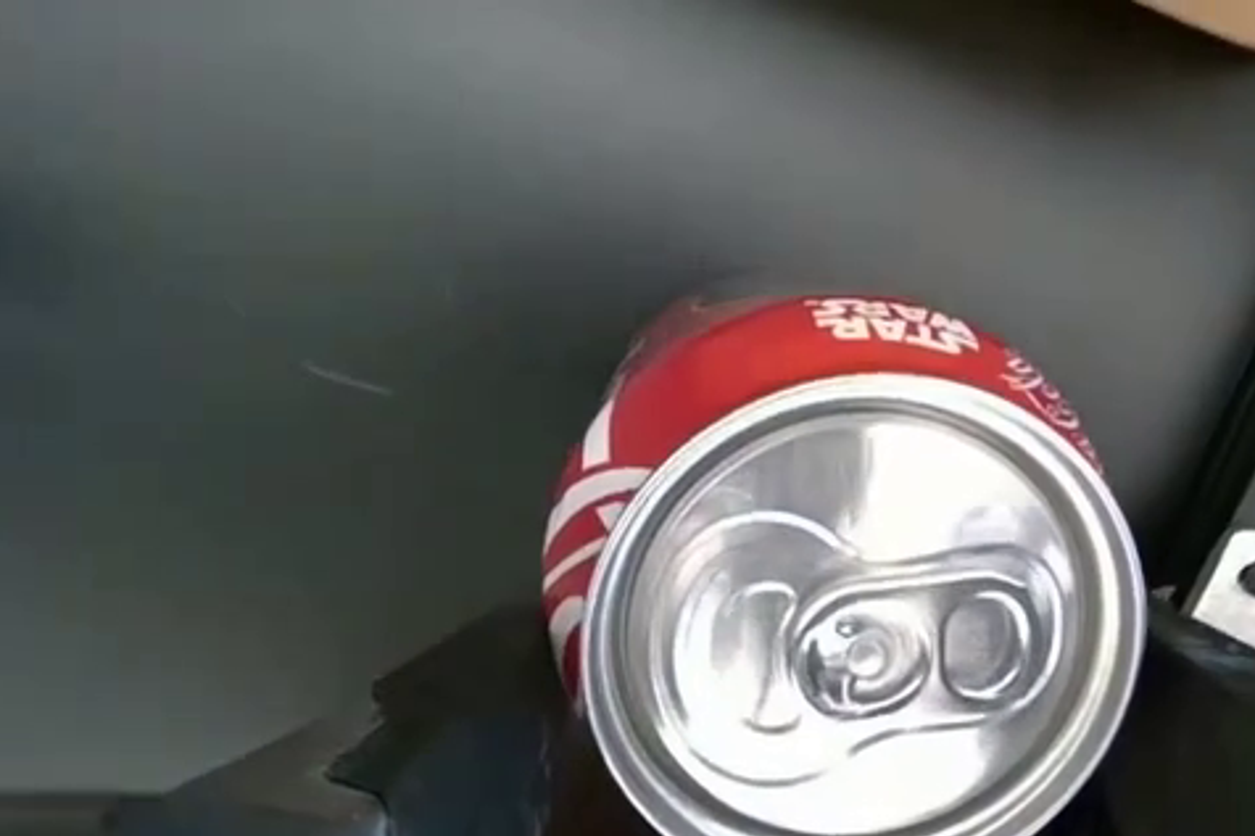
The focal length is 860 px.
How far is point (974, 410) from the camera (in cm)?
7.7
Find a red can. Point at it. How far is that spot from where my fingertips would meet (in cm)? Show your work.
Where the fingertips would meet: pixel (805, 623), depth ≈ 10.9 cm
Red can: pixel (855, 570), depth ≈ 8.0 cm
Ahead = object depth − fingertip depth = 8.0 − 10.9 = -2.9 cm
Right of the fingertips ≈ 0.2 cm
Down from the fingertips ≈ -1.0 cm
Straight-line distance = √(ahead² + right² + down²) = √((-2.9)² + 0.2² + (-1.0)²) = 3.1 cm
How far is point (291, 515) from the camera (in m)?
0.198
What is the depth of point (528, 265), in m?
0.185
